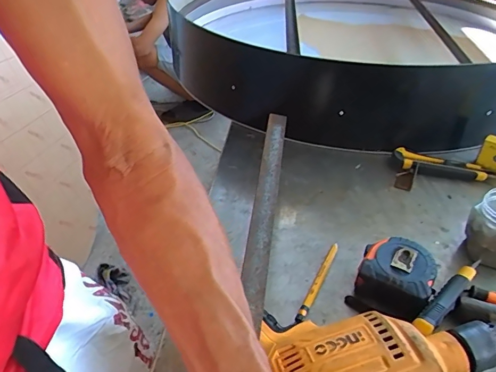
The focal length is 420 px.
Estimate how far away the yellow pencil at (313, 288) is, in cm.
50.1
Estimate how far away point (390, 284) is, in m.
0.457
